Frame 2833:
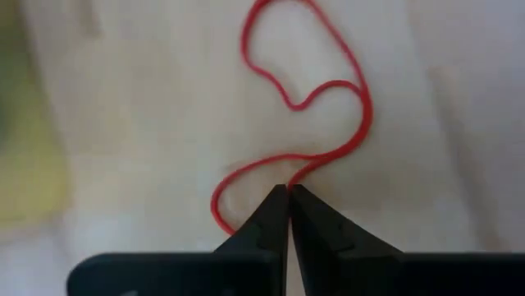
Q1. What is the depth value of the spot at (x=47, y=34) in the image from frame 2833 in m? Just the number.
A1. 0.105

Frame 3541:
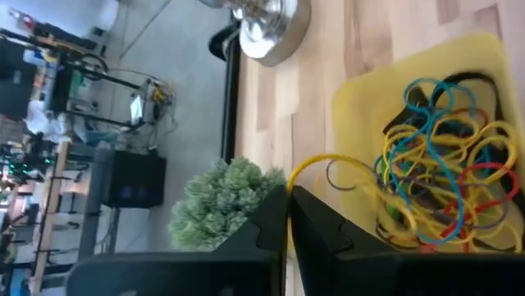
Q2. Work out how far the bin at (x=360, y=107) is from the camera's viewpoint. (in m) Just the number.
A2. 0.273

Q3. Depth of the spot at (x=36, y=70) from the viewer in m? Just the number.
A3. 2.487

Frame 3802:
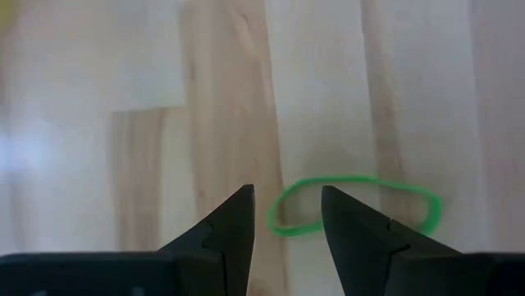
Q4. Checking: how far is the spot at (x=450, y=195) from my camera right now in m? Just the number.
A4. 0.118

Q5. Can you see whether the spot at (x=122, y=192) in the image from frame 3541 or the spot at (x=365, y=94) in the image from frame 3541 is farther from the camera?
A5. spot at (x=122, y=192) in the image from frame 3541

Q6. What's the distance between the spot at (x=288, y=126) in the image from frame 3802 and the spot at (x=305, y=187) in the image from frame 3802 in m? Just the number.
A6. 0.030

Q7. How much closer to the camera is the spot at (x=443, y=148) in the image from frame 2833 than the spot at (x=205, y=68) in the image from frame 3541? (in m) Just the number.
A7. 2.320

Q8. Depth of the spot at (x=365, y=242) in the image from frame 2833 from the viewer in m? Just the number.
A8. 0.061

